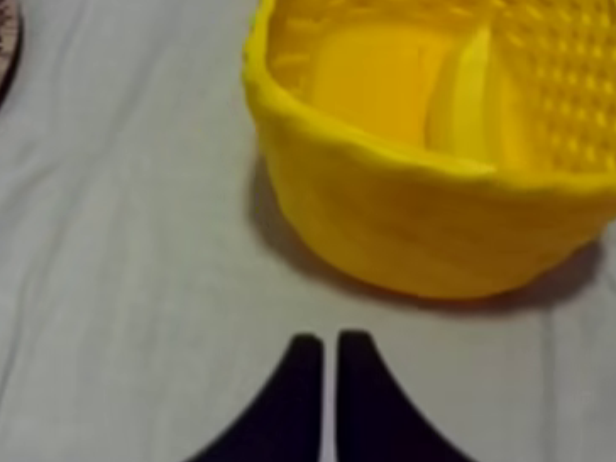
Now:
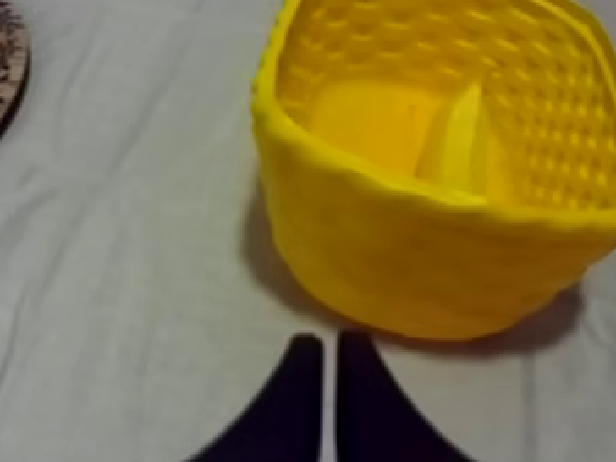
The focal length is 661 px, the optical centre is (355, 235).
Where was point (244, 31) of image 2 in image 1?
out of view
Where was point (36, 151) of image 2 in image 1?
[33, 124]
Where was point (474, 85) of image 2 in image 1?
[484, 27]
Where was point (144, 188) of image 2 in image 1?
[145, 155]
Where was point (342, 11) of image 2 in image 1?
out of view
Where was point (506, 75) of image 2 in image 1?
[518, 13]
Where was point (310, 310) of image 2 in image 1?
[320, 274]
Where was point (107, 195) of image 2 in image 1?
[107, 165]
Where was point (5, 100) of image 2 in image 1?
out of view
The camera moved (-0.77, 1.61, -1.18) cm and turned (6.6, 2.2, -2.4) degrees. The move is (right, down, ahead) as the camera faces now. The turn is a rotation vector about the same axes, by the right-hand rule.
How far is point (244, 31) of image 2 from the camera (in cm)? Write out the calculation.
Same point in image 1: out of view, so can't triangulate
Estimated depth ≈ 44.2 cm
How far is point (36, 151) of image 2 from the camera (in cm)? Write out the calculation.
Same point in image 1: (33, 124)
Lens distortion: too large to triangulate
Estimated depth ≈ 33.2 cm
